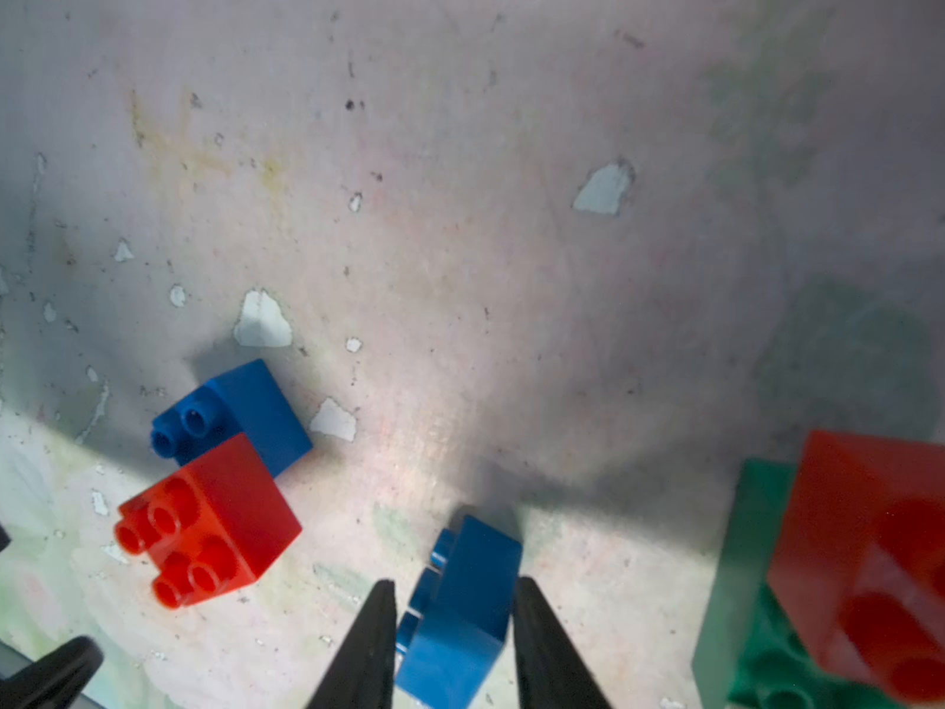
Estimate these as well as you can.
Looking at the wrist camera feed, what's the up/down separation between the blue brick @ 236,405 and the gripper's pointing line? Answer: 28 millimeters up.
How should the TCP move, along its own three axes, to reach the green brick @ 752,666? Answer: 67 millimeters right, 6 millimeters down, 12 millimeters back.
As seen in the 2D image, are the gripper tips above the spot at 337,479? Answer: No.
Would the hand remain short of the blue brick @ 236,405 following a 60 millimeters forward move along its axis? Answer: No.
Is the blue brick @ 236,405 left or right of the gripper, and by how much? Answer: 58 millimeters left.
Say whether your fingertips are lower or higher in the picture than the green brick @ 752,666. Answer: Higher.
